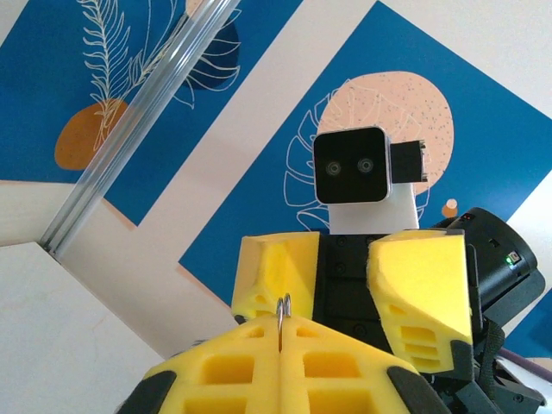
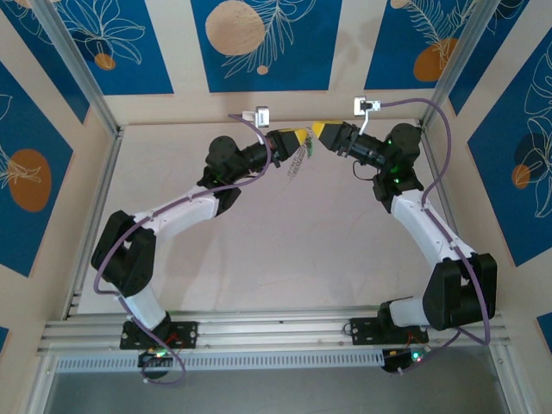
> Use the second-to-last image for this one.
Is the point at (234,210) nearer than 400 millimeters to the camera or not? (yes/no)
no
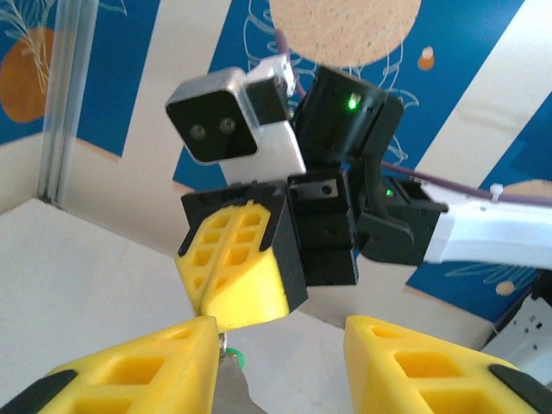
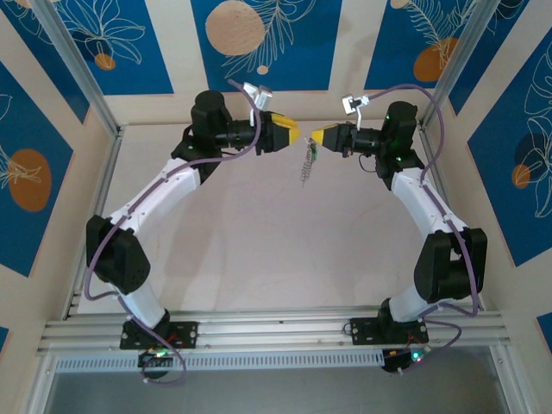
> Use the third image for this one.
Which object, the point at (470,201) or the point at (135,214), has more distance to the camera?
the point at (135,214)
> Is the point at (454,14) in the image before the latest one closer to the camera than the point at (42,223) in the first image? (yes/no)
yes
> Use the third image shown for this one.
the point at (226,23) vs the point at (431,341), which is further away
the point at (226,23)
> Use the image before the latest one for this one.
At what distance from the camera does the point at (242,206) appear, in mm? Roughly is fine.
179 millimeters
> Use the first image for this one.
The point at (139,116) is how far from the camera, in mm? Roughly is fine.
654 millimeters
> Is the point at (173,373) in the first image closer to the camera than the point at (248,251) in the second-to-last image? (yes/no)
yes
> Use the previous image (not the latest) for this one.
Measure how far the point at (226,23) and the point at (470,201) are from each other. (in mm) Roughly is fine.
479 millimeters
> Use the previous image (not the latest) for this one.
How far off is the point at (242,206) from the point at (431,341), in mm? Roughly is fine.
122 millimeters
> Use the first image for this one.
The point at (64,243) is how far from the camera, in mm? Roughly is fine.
701 millimeters
